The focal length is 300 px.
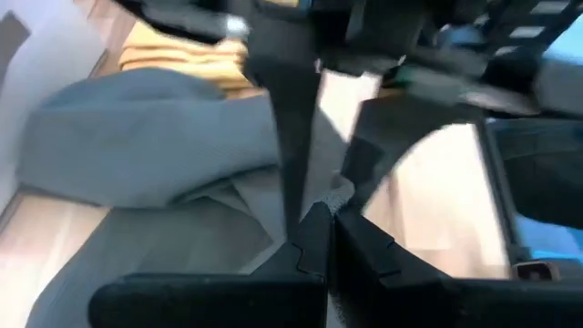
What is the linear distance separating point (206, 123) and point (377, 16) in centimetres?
23.3

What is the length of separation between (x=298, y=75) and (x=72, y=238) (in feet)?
1.079

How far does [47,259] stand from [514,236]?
0.480m

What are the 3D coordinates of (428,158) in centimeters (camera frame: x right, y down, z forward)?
(15.6, -1.0, 34.0)

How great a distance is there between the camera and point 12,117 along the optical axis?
30.1 cm

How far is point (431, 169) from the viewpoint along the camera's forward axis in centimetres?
33.3

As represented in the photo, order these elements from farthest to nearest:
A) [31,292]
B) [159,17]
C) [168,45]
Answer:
1. [168,45]
2. [31,292]
3. [159,17]

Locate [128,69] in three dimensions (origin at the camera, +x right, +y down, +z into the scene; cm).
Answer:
(-19.3, -11.3, 34.2)

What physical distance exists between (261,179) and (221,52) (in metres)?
0.196

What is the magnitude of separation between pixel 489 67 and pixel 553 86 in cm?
2.3

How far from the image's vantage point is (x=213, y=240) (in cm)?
29.2

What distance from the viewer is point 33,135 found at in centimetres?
31.9

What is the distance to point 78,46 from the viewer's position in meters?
0.365

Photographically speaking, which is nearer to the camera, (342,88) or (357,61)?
(357,61)

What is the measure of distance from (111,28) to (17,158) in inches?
9.17

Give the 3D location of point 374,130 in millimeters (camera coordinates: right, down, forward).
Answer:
(34, -15, 125)

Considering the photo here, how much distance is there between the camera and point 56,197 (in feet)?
1.077

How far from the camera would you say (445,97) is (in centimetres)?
12.2

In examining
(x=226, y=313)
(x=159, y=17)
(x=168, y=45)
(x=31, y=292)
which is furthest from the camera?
(x=168, y=45)

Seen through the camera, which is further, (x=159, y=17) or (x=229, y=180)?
(x=229, y=180)

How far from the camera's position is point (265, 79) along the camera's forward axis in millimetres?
111

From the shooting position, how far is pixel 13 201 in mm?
325
